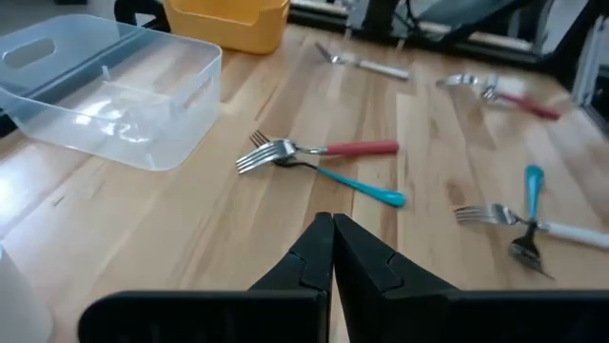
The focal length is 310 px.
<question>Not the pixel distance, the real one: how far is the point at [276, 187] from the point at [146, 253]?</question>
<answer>Best guess: 128 mm.</answer>
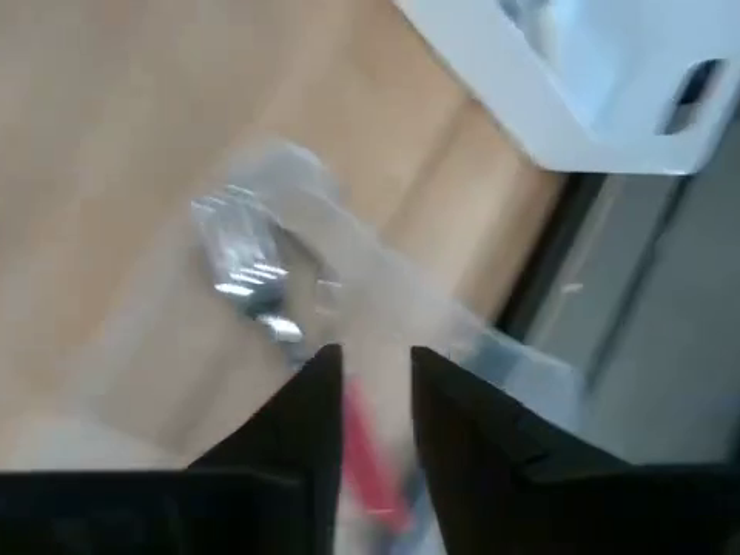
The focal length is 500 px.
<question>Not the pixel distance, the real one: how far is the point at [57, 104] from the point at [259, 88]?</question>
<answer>Best guess: 86 mm.</answer>
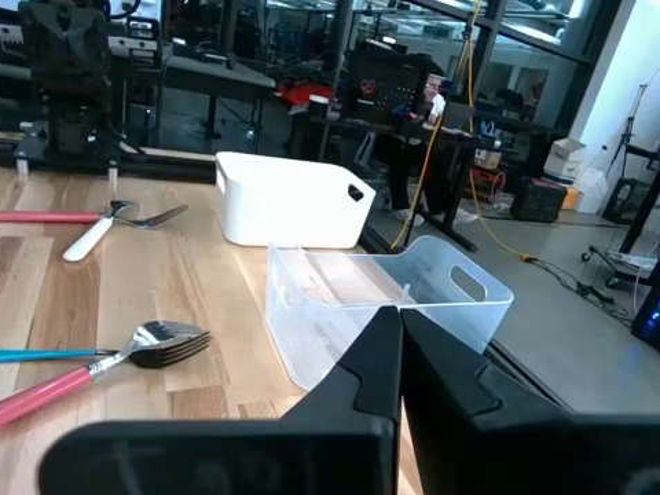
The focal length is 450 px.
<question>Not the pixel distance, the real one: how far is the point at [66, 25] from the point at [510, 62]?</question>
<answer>Best guess: 4817 mm.</answer>
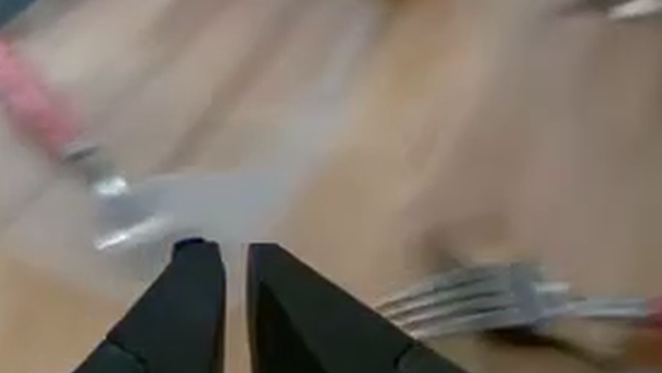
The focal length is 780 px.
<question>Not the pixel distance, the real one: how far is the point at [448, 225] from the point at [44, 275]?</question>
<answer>Best guess: 168 mm.</answer>
